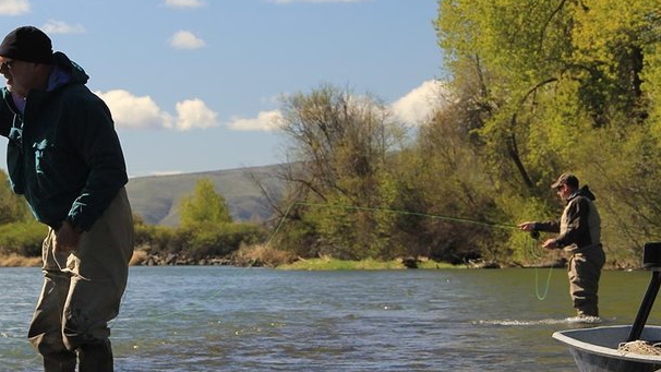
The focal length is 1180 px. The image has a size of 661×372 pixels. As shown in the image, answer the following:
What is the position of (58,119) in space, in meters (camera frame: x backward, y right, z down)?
(-6.52, -1.52, -0.37)

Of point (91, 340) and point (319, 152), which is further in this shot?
point (319, 152)

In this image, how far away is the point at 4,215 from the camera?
2991 inches

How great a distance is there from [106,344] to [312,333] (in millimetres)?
7709

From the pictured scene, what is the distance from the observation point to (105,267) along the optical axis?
21.3ft

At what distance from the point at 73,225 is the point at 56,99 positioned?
800 mm

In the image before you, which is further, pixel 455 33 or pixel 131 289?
pixel 455 33

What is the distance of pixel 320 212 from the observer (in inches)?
2232

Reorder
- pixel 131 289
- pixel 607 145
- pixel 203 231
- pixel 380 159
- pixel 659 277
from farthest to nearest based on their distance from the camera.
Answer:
pixel 203 231 → pixel 380 159 → pixel 607 145 → pixel 131 289 → pixel 659 277

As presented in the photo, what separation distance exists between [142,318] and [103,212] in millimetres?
11541

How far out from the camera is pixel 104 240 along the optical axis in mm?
6501

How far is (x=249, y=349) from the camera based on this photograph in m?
12.2

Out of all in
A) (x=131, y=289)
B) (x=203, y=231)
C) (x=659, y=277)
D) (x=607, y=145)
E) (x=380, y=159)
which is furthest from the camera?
(x=203, y=231)

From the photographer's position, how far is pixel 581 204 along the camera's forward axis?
12.7 metres

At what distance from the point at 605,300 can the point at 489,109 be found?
88.4 ft

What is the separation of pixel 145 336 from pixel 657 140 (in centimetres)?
2476

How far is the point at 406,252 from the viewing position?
173 feet

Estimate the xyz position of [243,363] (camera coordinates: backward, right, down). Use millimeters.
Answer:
(-10716, -786, 1611)

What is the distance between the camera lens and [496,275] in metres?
37.0

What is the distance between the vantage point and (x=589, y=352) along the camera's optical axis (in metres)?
6.31

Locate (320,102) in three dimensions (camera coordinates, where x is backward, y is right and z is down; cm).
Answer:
(-5819, -51, -412)

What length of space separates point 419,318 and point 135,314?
4660mm
